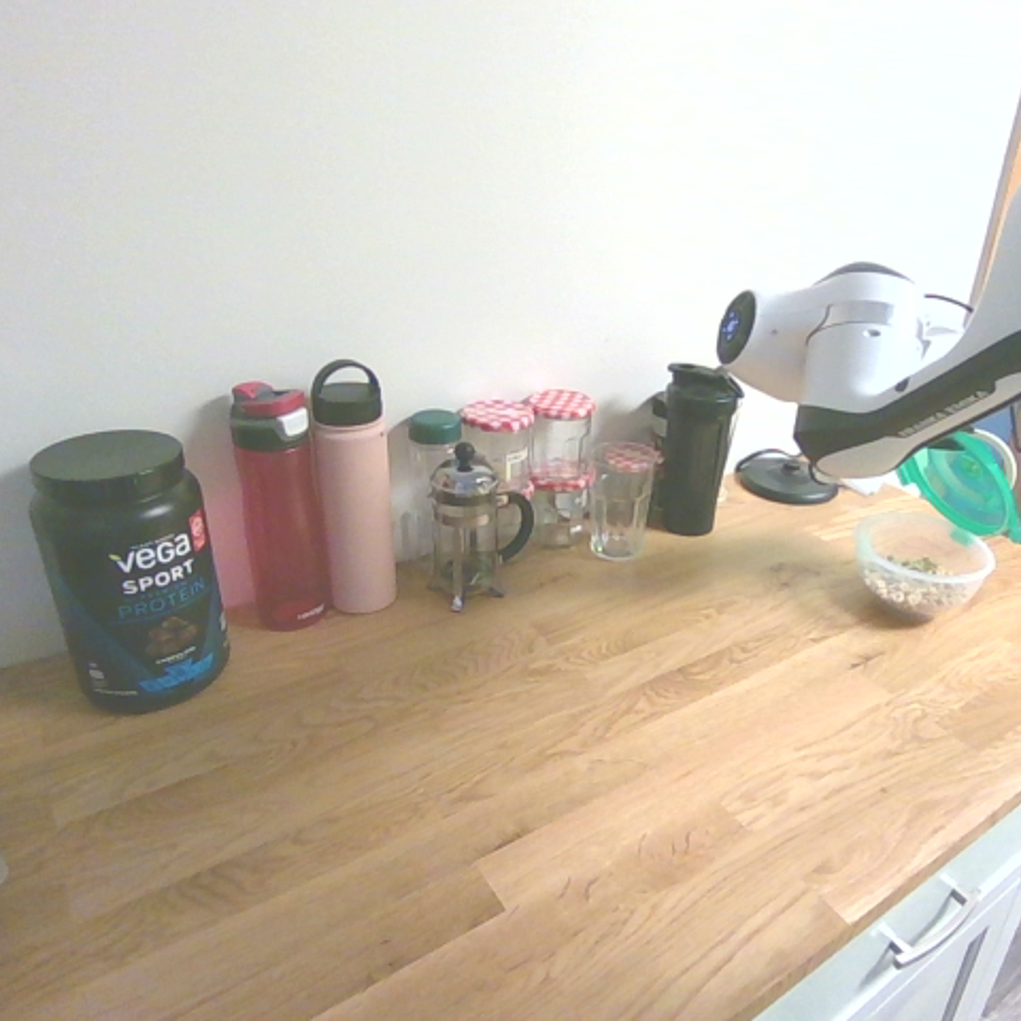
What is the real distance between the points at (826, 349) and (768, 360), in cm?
6.3
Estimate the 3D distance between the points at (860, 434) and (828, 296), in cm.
13.0
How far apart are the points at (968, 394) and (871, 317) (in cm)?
13.4
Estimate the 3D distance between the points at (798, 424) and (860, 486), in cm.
21.3
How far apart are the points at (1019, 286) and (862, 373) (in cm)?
16.1
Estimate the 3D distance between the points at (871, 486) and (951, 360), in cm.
32.7
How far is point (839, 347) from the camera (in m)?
0.678
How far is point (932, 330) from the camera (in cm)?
81.6
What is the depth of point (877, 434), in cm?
63.6
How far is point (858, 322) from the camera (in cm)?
67.4
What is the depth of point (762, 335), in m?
0.722
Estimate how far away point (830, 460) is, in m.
0.679
